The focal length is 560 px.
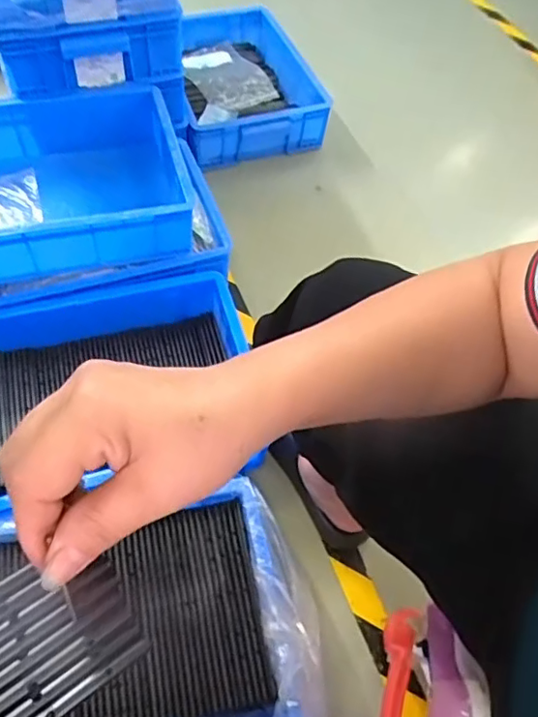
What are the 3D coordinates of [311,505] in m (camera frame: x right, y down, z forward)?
(0.057, 0.198, 0.762)

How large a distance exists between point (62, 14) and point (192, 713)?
1.015 m

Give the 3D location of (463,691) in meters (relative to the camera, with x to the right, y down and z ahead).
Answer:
(0.171, 0.293, 0.499)

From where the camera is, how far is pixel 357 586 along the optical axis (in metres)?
0.767

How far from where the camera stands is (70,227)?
0.821 metres

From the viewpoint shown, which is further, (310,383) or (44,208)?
(44,208)

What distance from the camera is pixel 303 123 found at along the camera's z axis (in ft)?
4.105

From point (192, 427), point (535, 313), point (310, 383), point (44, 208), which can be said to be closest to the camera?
point (192, 427)

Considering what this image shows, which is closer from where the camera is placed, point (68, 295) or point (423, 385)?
point (423, 385)

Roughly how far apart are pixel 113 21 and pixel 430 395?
922mm

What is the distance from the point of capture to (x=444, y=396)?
351 millimetres

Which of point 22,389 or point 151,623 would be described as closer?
point 151,623

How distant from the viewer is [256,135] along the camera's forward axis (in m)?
1.221

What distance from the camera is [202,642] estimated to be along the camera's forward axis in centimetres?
65.7

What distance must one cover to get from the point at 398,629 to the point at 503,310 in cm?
52.6

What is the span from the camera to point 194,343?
958mm

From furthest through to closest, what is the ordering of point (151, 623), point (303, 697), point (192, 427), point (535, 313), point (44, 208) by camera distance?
point (44, 208) → point (151, 623) → point (303, 697) → point (535, 313) → point (192, 427)

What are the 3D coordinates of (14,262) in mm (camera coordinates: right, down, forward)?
(-378, -143, 835)

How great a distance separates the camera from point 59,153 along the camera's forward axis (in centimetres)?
106.3

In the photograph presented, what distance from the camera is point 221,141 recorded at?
3.935 ft

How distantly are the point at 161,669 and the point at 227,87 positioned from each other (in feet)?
4.075

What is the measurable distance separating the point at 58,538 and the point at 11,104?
937 mm

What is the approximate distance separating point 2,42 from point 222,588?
0.896 m
